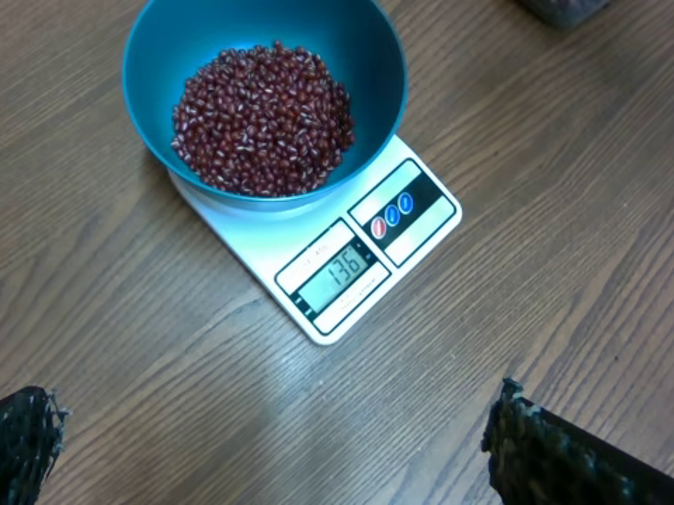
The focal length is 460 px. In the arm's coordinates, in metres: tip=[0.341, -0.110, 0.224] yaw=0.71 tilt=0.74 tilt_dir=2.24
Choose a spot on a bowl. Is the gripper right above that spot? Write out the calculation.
Bowl: at (186, 28)
Where the gripper would land: (262, 394)
Error right in the picture ≈ -0.057 m
Error up in the picture ≈ 0.235 m
Picture right, in the arm's axes = (cos(yaw), sin(yaw)) = (cos(0.71), sin(0.71)) = (0.758, 0.652)
Picture up, in the arm's axes = (-sin(yaw), cos(yaw)) = (-0.652, 0.758)
Move = error right × picture right + error up × picture up = -0.057 × (0.758, 0.652) + 0.235 × (-0.652, 0.758) = (-0.196, 0.141) m
Target = tip + move = (0.341, -0.110) + (-0.196, 0.141) = (0.145, 0.031) m
Length of the move = √((-0.196)² + 0.141²) = 0.241 m
Lined up (within 0.02 m)? 0.241 ≥ 0.02, so no
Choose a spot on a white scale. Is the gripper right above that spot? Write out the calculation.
White scale: at (329, 251)
Where the gripper would land: (262, 394)
Error right in the picture ≈ 0.045 m
Error up in the picture ≈ 0.098 m
Picture right, in the arm's axes = (cos(yaw), sin(yaw)) = (cos(0.71), sin(0.71)) = (0.758, 0.652)
Picture up, in the arm's axes = (-sin(yaw), cos(yaw)) = (-0.652, 0.758)
Move = error right × picture right + error up × picture up = 0.045 × (0.758, 0.652) + 0.098 × (-0.652, 0.758) = (-0.030, 0.104) m
Target = tip + move = (0.341, -0.110) + (-0.030, 0.104) = (0.311, -0.006) m
Length of the move = √((-0.030)² + 0.104²) = 0.108 m
Lined up (within 0.02 m)? 0.108 ≥ 0.02, so no
